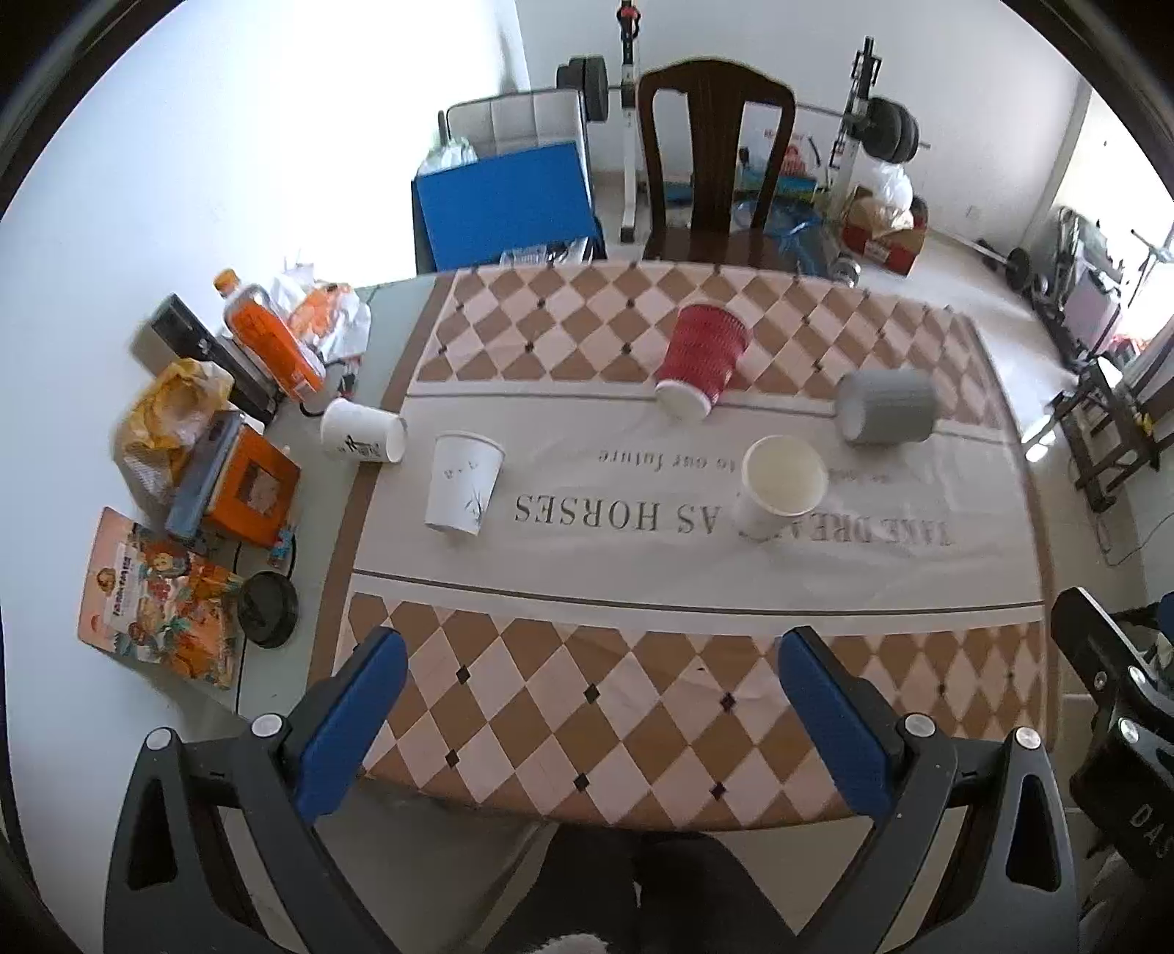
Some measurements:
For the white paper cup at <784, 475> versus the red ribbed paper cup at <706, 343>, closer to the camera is the white paper cup.
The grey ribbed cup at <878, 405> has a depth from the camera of 390 mm.
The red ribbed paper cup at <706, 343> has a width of 74 mm.
